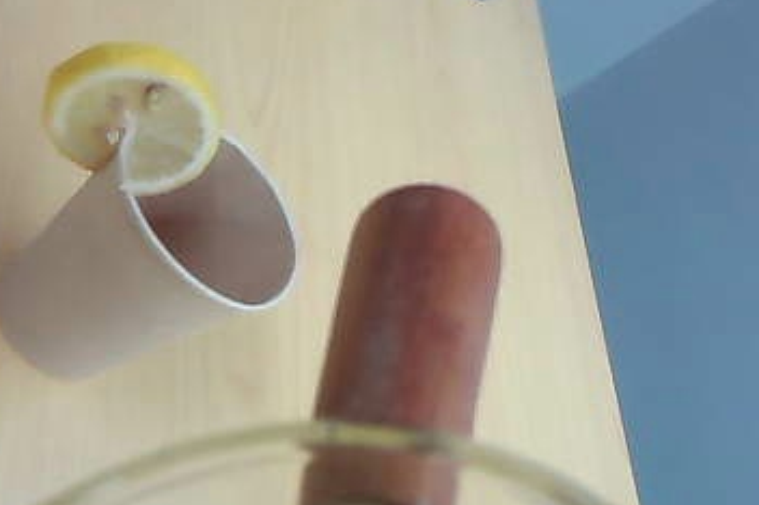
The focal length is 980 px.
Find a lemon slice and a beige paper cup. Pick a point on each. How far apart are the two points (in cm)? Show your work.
Lemon slice: at (128, 104), depth ≈ 31.5 cm
Beige paper cup: at (128, 275), depth ≈ 32.0 cm
Difference across the image ≈ 5.4 cm
Depth difference = 32.0 - 31.5 = 0.5 cm
Straight-line distance = sqrt(difference across the image^2 + depth difference^2) = sqrt(5.4^2 + 0.5^2) = 5.4 cm
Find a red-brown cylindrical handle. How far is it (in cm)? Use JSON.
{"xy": [404, 318], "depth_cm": 9.8}
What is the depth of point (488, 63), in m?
0.858
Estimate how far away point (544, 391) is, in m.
0.691
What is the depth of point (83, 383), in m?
0.381
